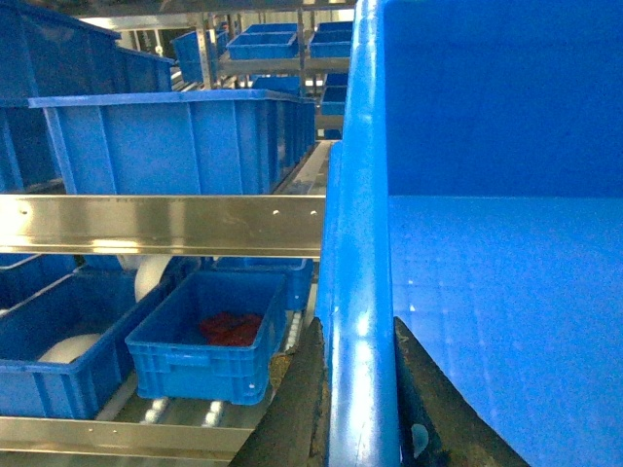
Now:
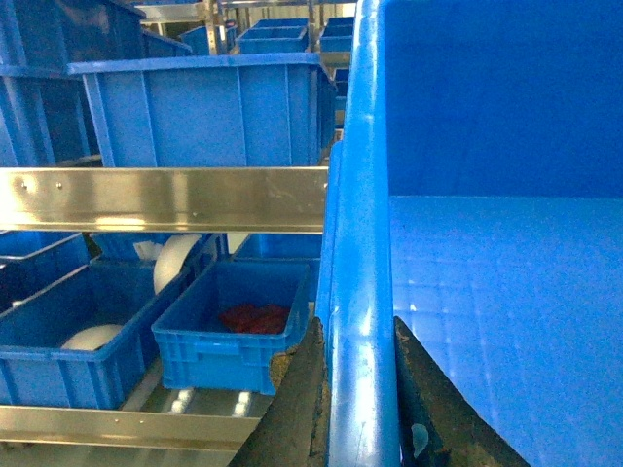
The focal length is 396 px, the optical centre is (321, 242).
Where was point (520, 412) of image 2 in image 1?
moved
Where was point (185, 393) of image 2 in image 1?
[159, 403]
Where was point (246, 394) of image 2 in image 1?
[218, 404]
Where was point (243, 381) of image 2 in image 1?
[215, 391]
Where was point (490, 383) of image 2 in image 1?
moved
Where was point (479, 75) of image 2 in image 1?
moved
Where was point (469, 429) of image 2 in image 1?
on the gripper
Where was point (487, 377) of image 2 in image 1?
moved
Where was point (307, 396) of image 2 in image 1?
on the gripper
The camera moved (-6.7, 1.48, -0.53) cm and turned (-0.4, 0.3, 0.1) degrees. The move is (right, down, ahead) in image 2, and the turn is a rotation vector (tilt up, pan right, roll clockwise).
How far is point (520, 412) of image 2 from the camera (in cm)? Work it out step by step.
Match in image 1: it moved, so can't triangulate
Depth by eye ≈ 22.4 cm
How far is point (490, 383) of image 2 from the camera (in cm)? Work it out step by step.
Match in image 1: it moved, so can't triangulate
Depth by eye ≈ 23.4 cm
